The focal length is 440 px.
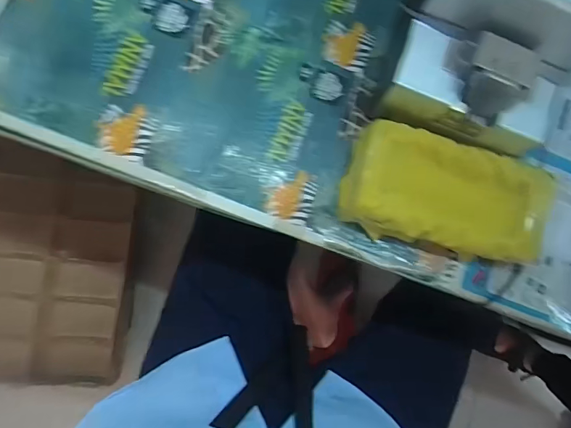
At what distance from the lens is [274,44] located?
0.380 m

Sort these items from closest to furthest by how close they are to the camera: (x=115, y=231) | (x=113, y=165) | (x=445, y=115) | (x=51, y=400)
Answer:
(x=445, y=115) < (x=113, y=165) < (x=51, y=400) < (x=115, y=231)

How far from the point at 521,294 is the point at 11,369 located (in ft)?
3.055

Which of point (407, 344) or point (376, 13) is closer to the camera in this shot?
point (376, 13)

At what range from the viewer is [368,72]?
38.6 cm

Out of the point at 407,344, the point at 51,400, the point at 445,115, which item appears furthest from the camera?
the point at 51,400

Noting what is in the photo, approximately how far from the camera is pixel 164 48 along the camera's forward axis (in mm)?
371

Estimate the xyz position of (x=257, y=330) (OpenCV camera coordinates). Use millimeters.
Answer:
(-35, 147, 560)

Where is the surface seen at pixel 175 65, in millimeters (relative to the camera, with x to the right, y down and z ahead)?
(-90, -122, 371)

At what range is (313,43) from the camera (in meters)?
0.384

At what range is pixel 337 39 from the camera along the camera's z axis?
38.5 centimetres

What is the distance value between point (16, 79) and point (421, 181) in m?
0.325

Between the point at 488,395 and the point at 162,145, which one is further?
the point at 488,395

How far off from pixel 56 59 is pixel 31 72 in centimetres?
2.1

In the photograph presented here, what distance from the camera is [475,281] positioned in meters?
0.377

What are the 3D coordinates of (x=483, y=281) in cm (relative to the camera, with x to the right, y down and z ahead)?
(17.6, 6.0, 37.7)

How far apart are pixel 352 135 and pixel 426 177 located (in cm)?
7.8

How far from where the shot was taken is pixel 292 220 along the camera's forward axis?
36.8 centimetres

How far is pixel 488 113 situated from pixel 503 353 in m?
0.929

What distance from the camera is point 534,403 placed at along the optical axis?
101.8 centimetres

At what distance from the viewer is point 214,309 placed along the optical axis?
56.4 centimetres

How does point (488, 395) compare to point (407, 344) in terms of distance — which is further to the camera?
point (488, 395)

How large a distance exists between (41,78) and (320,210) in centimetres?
24.2
